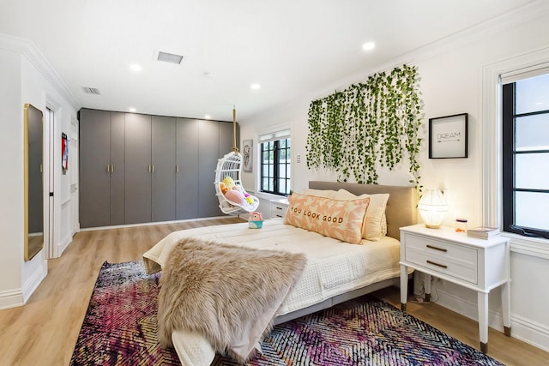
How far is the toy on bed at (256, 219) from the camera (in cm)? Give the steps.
Edge pixels: (255, 211), (255, 229)
True size ≈ 18.7 cm
Size in pixels = 229 - 211 = 18 px
Focal length ≈ 280 px
Distance from the camera = focal length · true size / size in pixels = 280 · 18.7 / 18 = 290.9 cm
